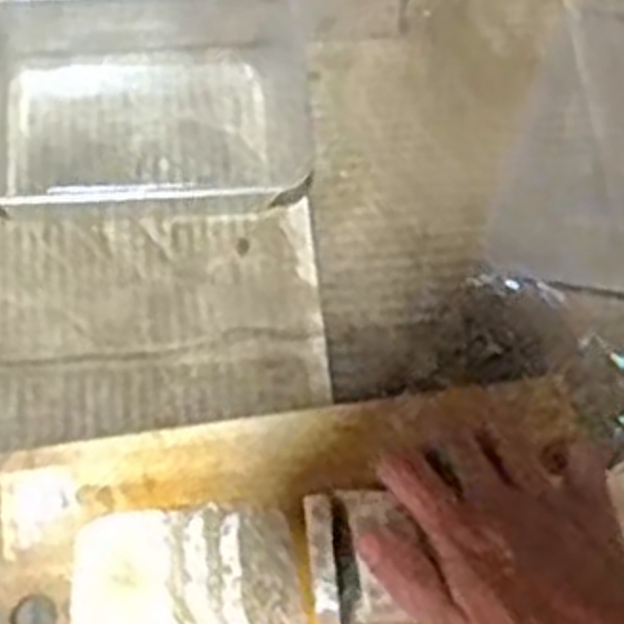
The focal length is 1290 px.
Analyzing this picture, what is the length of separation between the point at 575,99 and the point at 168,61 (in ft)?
0.76

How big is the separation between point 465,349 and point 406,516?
0.12m

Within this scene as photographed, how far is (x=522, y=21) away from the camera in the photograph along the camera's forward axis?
745mm

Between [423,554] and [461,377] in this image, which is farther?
[461,377]

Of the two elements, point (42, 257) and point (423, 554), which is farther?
point (42, 257)

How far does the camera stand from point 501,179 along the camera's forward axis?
0.71 m

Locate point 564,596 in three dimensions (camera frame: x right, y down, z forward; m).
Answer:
(0.099, 0.111, 0.536)

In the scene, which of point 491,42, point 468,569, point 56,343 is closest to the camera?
point 468,569

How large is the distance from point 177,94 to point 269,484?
221 mm

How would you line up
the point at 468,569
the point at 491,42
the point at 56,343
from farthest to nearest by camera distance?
the point at 491,42, the point at 56,343, the point at 468,569

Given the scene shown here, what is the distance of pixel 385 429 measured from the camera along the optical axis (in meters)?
0.64

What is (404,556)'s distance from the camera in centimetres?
57.1

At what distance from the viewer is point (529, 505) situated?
572 millimetres

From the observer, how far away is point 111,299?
0.67m

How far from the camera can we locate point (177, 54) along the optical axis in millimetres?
712

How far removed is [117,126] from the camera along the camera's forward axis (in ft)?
2.31

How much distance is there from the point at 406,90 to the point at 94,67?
6.92 inches

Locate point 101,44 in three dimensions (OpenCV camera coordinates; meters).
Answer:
(-0.118, -0.149, 0.706)

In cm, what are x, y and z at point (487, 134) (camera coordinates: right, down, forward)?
(9.8, -9.9, 71.6)

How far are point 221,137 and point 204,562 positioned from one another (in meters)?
0.24

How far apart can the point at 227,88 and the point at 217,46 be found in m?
0.02

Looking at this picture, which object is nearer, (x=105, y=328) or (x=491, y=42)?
(x=105, y=328)

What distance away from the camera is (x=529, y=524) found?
22.18 inches
